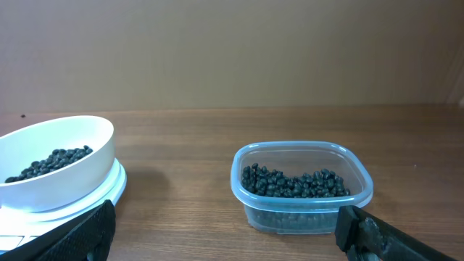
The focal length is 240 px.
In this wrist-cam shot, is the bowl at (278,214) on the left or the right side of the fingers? right
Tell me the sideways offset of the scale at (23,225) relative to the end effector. left 25.8 cm
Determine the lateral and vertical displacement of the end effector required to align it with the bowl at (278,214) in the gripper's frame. right 5.4 cm, then down 12.8 cm
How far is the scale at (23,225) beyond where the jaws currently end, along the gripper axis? 14.2 cm
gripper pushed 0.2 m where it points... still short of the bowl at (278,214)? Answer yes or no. no
